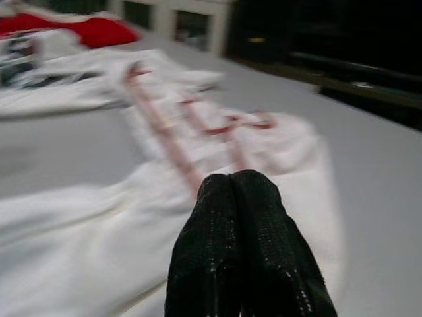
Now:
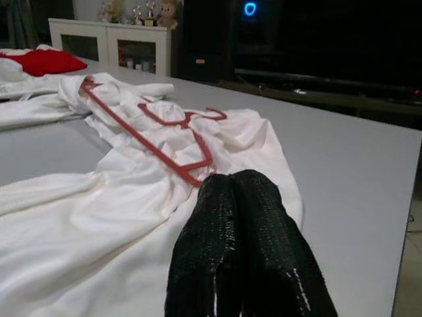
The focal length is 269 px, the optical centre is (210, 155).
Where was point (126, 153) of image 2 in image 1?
[158, 168]
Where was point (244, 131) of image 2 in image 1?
[292, 148]
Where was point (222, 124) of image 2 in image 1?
[267, 135]
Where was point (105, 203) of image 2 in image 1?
[124, 236]
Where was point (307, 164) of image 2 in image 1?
[362, 203]
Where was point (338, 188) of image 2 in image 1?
[398, 247]
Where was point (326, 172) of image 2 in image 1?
[384, 218]
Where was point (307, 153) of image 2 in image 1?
[363, 185]
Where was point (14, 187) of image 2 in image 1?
[39, 199]
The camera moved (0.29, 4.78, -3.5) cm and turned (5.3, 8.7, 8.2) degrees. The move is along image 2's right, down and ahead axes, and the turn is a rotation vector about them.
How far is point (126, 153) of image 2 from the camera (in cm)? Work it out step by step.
Match in image 1: (158, 168)
Lens distortion: small
Without the rotation = (158, 168) rotated by (-5.3, -8.7, -8.2) degrees = (118, 205)
Parallax in y = 205 - 153 = 52 px
Pixels from centre = 205 - 155 = 50 px
Depth = (focal length * move down - pixels from centre * move ahead) / parallax = (269 * 4.78 - 50 * (-3.5)) / 52 = (1285.82 - (-175)) / 52 = 1460.82 / 52 = 28.1 cm
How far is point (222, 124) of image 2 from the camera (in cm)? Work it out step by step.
Match in image 1: (267, 135)
Lens distortion: small
Without the rotation = (267, 135) rotated by (-5.3, -8.7, -8.2) degrees = (224, 155)
Parallax in y = 155 - 124 = 31 px
Pixels from centre = 155 - 155 = 0 px
Depth = (focal length * move down - pixels from centre * move ahead) / parallax = (269 * 4.78 - 0 * (-3.5)) / 31 = (1285.82 - 0) / 31 = 1285.82 / 31 = 41.5 cm
